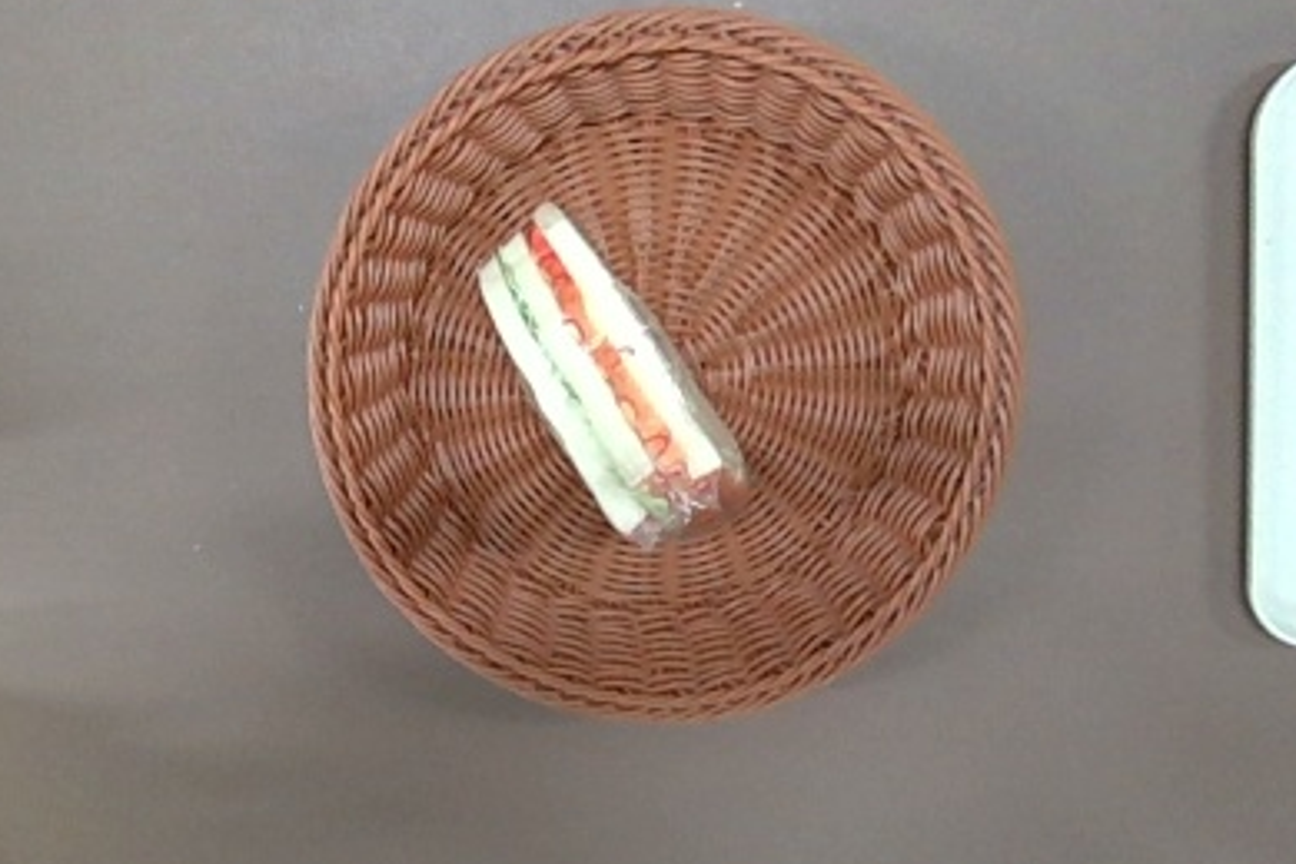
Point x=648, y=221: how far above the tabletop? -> 0.7 inches
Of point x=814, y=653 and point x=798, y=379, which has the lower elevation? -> point x=798, y=379
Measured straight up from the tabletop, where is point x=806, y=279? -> 0.7 inches
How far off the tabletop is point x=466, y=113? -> 2.3 inches
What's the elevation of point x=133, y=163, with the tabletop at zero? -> 0.0 inches
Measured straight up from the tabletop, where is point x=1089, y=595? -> 0.0 inches
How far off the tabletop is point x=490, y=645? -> 2.0 inches
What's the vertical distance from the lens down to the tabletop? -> 23.1 inches
